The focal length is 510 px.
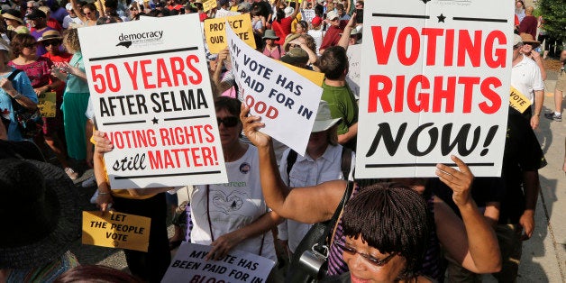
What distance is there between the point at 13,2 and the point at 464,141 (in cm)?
1628

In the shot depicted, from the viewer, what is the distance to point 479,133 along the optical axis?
235 cm

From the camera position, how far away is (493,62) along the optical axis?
7.63ft

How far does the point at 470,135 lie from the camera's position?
7.71 feet

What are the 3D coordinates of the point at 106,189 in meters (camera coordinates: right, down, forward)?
(-1.19, 0.32, 3.43)

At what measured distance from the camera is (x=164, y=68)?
2684 millimetres

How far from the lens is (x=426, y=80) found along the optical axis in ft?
7.64

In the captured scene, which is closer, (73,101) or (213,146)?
(213,146)

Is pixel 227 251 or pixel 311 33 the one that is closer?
pixel 227 251

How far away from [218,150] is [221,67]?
2849 millimetres

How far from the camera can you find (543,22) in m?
14.3

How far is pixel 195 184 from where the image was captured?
2.80m

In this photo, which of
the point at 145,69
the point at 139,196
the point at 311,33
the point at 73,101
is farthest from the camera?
the point at 311,33

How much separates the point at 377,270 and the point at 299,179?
1593 mm

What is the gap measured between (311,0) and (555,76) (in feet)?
24.0

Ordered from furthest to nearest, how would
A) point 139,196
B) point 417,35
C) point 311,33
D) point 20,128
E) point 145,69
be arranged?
point 311,33 > point 20,128 > point 139,196 > point 145,69 > point 417,35

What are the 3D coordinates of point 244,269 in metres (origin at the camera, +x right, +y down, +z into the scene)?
(-0.22, 0.74, 2.97)

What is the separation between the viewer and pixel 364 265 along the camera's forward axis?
75.6 inches

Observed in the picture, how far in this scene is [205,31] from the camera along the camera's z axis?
655 centimetres

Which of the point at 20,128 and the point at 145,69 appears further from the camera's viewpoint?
the point at 20,128

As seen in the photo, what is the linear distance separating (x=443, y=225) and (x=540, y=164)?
1.75 meters

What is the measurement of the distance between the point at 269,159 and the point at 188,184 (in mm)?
516

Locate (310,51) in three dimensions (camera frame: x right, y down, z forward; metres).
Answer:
(0.35, -1.15, 6.52)
